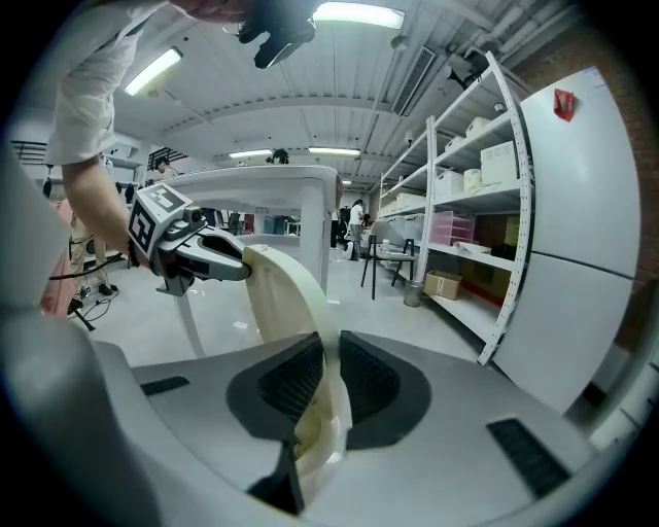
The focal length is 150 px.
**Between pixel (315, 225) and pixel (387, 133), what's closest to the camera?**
Pixel (315, 225)

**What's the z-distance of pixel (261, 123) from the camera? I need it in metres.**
2.57 metres

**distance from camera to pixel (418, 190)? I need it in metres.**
2.28 metres

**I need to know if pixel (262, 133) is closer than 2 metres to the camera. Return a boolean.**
False

